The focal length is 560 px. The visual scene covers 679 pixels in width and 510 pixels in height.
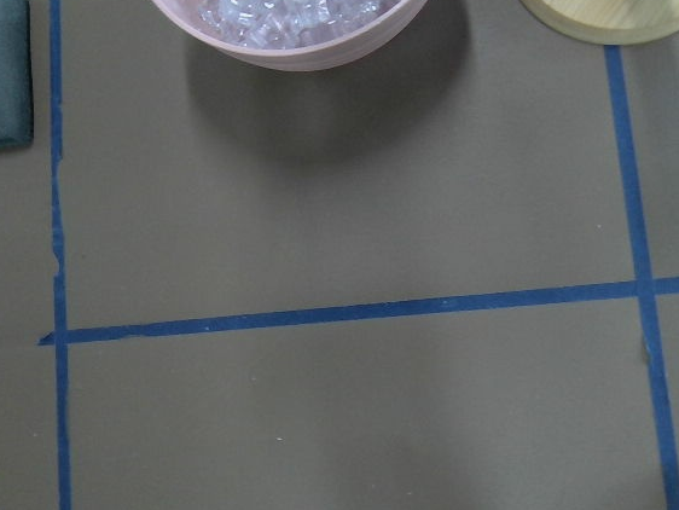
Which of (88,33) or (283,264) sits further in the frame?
(88,33)

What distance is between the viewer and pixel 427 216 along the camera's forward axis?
0.368 meters

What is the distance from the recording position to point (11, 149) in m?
0.431

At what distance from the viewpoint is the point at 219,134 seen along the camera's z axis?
0.400 meters

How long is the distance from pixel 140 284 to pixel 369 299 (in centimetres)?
16.4

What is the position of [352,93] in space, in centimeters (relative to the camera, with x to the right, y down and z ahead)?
(0.9, -11.1, 38.5)

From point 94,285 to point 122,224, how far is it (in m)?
0.049

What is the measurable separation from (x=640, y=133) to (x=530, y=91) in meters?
0.073

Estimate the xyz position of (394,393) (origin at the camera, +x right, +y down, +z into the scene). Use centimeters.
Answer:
(3.6, 9.0, 36.3)

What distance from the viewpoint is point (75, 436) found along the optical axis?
15.81 inches

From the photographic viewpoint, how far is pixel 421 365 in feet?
1.186

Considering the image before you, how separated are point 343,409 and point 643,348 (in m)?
0.191

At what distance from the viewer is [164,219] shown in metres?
0.403

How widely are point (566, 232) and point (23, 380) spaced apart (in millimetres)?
393

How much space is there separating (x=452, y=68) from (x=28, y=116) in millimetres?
314

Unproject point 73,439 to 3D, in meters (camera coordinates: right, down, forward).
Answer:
(-0.189, 0.131, 0.402)

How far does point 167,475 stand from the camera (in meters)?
0.387

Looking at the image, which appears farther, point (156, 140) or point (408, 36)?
point (156, 140)

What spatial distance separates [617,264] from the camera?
344 millimetres

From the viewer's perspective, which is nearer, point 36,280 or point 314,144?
point 314,144

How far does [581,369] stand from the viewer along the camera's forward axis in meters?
0.343
